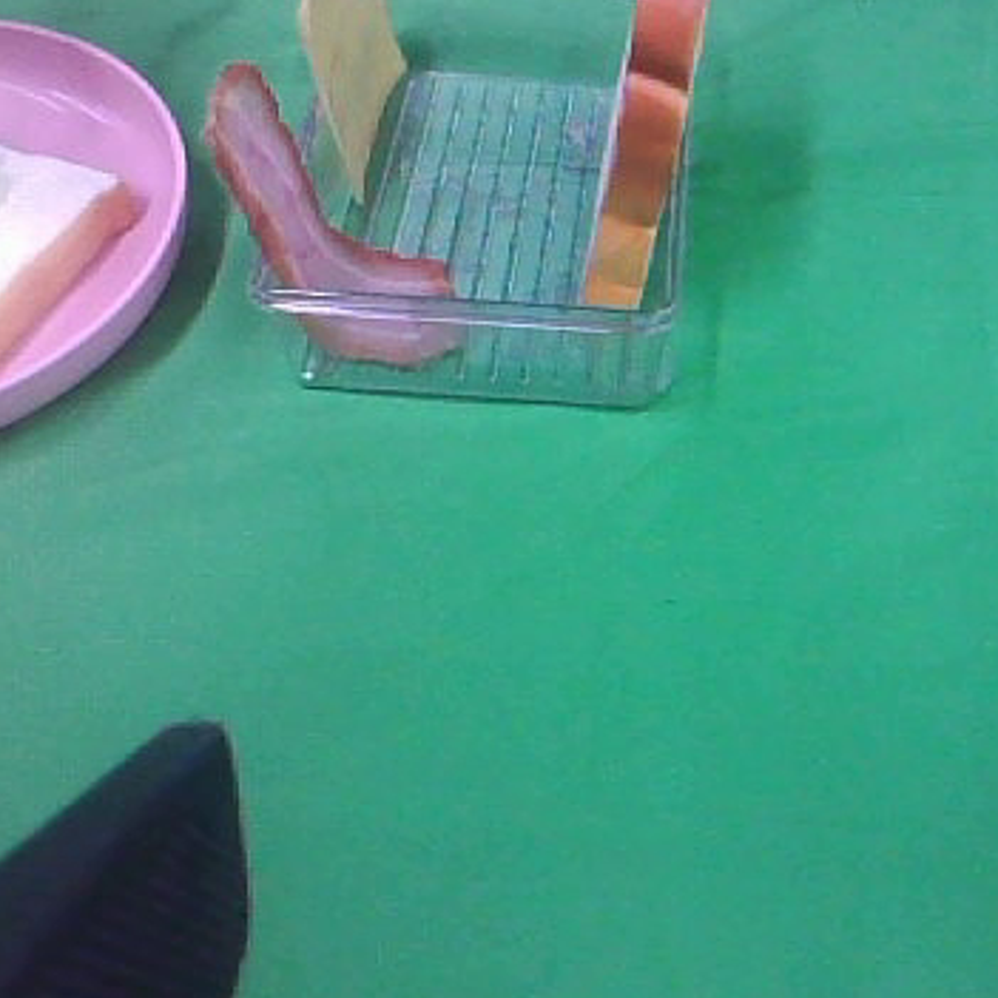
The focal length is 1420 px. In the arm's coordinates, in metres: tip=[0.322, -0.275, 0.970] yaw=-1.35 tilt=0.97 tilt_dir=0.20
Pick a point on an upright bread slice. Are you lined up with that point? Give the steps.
Upright bread slice: at (666, 78)
Spot straight below the gripper: below the image
Gap right in the image ≈ 0.023 m
Gap up in the image ≈ 0.279 m
Image right, in the arm's axes = (cos(yaw), sin(yaw)) = (cos(-1.35), sin(-1.35)) = (0.219, -0.976)
Image up, in the arm's axes = (-sin(yaw), cos(yaw)) = (0.976, 0.219)
Move = gap right * image right + gap up * image up = 0.023 * (0.219, -0.976) + 0.279 * (0.976, 0.219) = (0.277, 0.039) m
New position = tip + move = (0.322, -0.275) + (0.277, 0.039) = (0.599, -0.236) m
Distance to move = sqrt(0.277^2 + 0.039^2) = 0.280 m
Lined up (within 0.02 m)? 0.280 >= 0.02, so no
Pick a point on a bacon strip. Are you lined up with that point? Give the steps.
Bacon strip: at (282, 203)
Spot straight below the gripper: below the image
Gap right in the image ≈ -0.094 m
Gap up in the image ≈ 0.271 m
Image right, in the arm's axes = (cos(yaw), sin(yaw)) = (cos(-1.35), sin(-1.35)) = (0.219, -0.976)
Image up, in the arm's axes = (-sin(yaw), cos(yaw)) = (0.976, 0.219)
Move = gap right * image right + gap up * image up = -0.094 * (0.219, -0.976) + 0.271 * (0.976, 0.219) = (0.244, 0.151) m
New position = tip + move = (0.322, -0.275) + (0.244, 0.151) = (0.566, -0.124) m
Distance to move = sqrt(0.244^2 + 0.151^2) = 0.287 m
Lined up (within 0.02 m)? 0.287 >= 0.02, so no
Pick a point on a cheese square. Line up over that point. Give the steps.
Cheese square: at (353, 18)
Spot straight below the gripper: below the image
Gap right in the image ≈ -0.084 m
Gap up in the image ≈ 0.376 m
Image right, in the arm's axes = (cos(yaw), sin(yaw)) = (cos(-1.35), sin(-1.35)) = (0.219, -0.976)
Image up, in the arm's axes = (-sin(yaw), cos(yaw)) = (0.976, 0.219)
Move = gap right * image right + gap up * image up = -0.084 * (0.219, -0.976) + 0.376 * (0.976, 0.219) = (0.349, 0.164) m
New position = tip + move = (0.322, -0.275) + (0.349, 0.164) = (0.671, -0.111) m
Distance to move = sqrt(0.349^2 + 0.164^2) = 0.386 m
Already lined up (within 0.02 m)? 0.386 >= 0.02, so no
